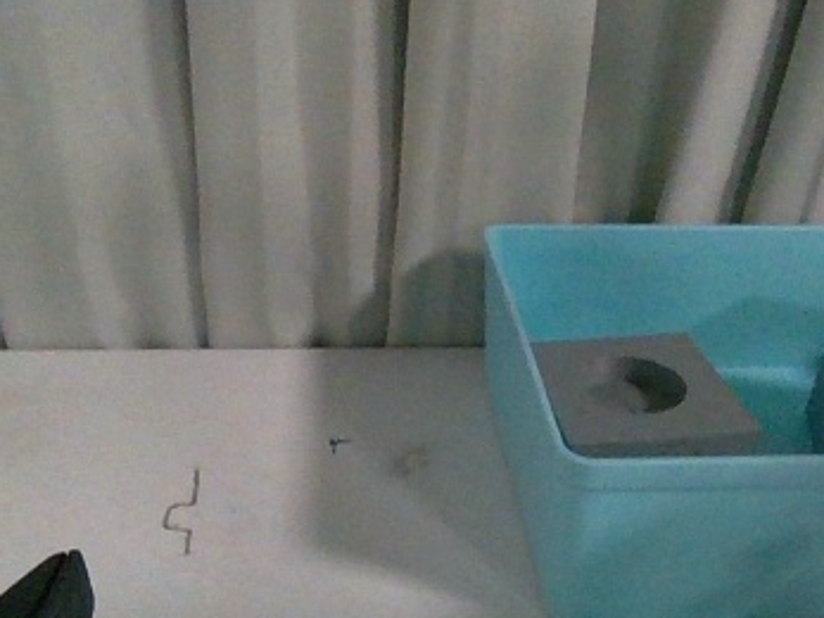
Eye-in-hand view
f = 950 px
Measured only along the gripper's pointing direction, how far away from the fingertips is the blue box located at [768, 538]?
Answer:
It's 9.2 in.
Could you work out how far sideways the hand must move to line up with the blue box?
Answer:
Roughly 6.3 in right for the blue box.
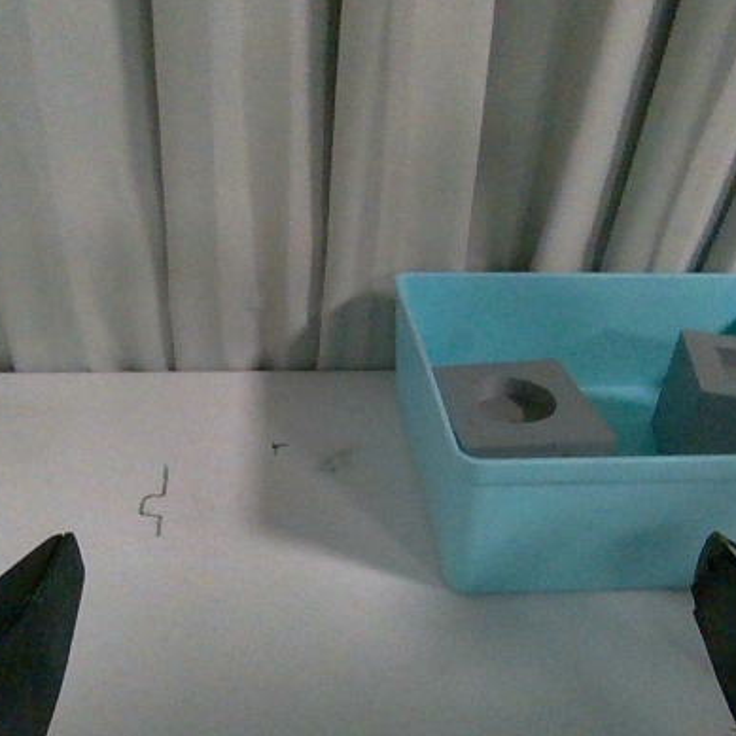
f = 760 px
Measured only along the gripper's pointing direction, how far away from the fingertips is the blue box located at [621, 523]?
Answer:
It's 9.2 in.
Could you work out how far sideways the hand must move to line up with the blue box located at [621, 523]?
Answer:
Roughly 6.4 in right for the blue box located at [621, 523].
